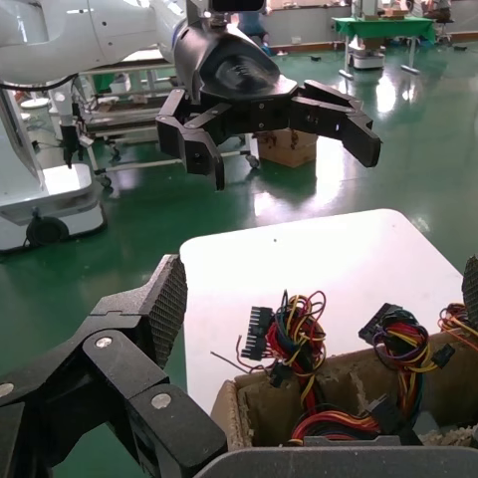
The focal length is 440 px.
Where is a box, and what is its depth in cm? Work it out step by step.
Pixel: (286, 144)
Endpoints: (257, 146), (316, 149)
Size in pixels = sqrt((316 - 257)**2 + (149 - 146)**2) = 59 px
Actual size ~ 38.8 cm
Distance = focal length * actual size / size in pixels = 440 * 38.8 / 59 = 289.4 cm
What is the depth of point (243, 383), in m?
0.37
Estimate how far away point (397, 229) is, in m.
1.00
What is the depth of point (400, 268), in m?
0.88
